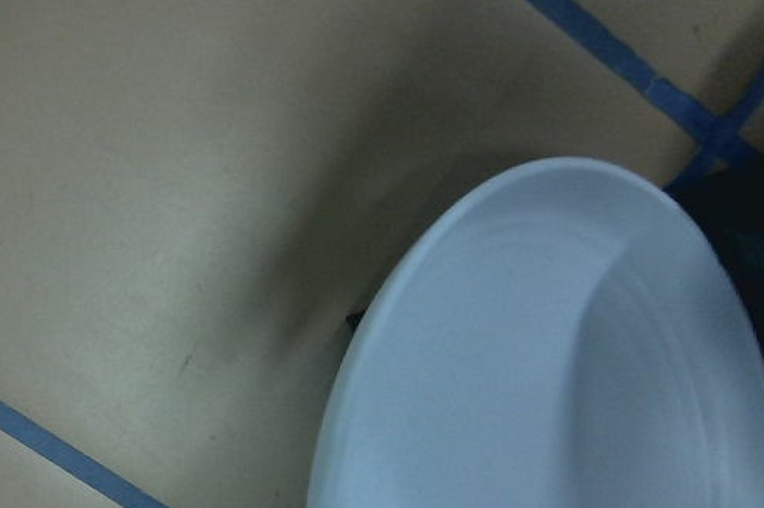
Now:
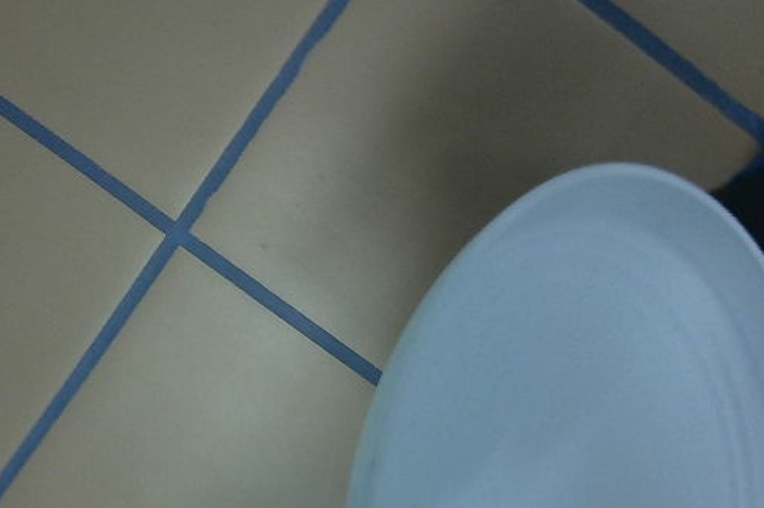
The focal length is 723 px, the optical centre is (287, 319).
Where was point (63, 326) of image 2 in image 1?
out of view
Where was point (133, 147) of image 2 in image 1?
out of view
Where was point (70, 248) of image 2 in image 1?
out of view
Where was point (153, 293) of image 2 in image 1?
out of view
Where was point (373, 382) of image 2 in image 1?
out of view
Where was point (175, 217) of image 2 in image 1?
out of view
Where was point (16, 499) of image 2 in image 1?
out of view
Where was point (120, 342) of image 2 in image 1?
out of view
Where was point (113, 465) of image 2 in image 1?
out of view
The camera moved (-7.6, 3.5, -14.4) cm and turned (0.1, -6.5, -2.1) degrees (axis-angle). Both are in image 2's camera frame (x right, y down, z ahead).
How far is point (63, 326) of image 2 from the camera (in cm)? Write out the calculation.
In image 1: out of view, so can't triangulate
Depth ~ 43.2 cm
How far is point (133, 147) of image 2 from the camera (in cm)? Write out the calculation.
In image 1: out of view, so can't triangulate
Depth ~ 41.0 cm
